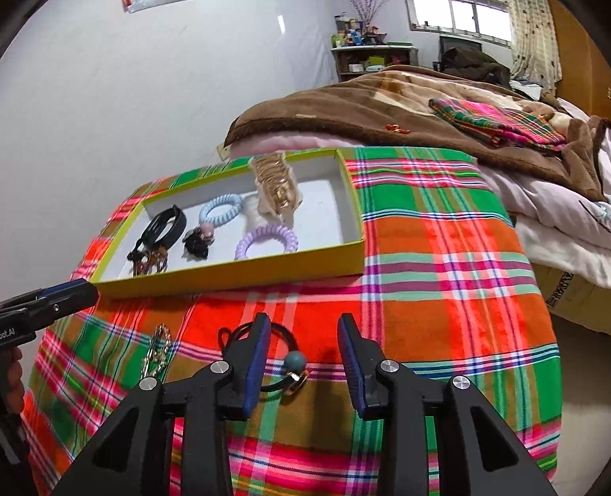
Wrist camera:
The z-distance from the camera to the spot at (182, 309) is 18 cm.
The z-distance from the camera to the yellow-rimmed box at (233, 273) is 17 cm.
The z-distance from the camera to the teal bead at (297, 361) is 13 cm.
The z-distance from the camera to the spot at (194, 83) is 87 cm.
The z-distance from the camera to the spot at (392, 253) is 18 cm.
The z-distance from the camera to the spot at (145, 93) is 69 cm.
